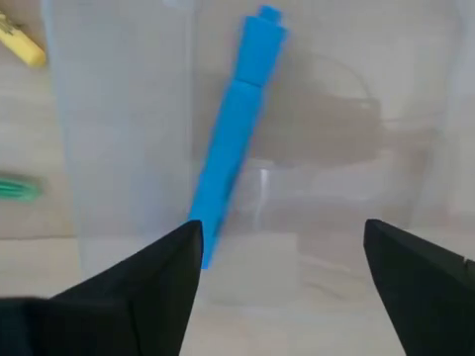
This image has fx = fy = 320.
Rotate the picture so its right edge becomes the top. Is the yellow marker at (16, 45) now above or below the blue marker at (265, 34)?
below
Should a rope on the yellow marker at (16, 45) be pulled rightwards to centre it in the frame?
yes
